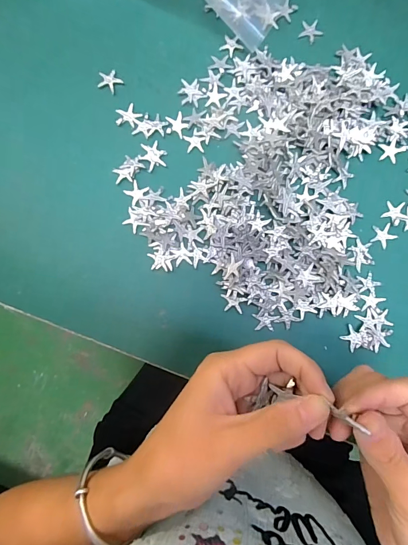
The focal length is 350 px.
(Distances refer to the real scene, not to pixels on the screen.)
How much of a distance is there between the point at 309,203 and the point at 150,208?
0.149 m

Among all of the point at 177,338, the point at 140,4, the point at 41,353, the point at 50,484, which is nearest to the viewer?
the point at 50,484

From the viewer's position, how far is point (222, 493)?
242 mm

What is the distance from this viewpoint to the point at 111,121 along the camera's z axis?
1.109 feet

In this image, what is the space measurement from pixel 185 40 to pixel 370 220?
0.833 ft

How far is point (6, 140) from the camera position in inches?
13.35

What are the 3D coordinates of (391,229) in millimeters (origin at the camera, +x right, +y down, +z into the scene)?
(179, -41, 330)

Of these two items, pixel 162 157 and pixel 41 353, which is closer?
pixel 162 157

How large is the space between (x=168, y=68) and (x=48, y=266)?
0.738 feet

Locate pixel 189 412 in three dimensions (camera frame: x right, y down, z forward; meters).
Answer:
(-0.008, 0.074, 0.183)

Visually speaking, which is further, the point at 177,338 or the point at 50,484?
the point at 177,338

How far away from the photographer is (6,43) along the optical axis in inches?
13.67

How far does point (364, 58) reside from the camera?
345 millimetres

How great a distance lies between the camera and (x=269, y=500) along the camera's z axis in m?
0.266

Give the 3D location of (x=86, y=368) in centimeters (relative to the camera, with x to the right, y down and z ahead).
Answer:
(-35.0, 28.4, 103.7)

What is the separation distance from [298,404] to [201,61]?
0.330 m

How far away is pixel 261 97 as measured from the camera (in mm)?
334

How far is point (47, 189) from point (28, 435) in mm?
953

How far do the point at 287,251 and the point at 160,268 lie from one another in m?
0.119

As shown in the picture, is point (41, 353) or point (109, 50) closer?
point (109, 50)

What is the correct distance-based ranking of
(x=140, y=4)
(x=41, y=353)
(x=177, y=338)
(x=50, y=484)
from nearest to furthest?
1. (x=50, y=484)
2. (x=177, y=338)
3. (x=140, y=4)
4. (x=41, y=353)

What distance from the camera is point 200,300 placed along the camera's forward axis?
1.062 feet

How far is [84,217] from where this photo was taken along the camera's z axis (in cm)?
33.2
